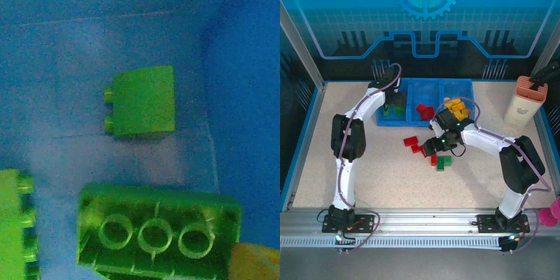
What is the fingertip distance to the upside-down green lego near 159,233 in centimeters? A rough figure will do. 4 centimeters
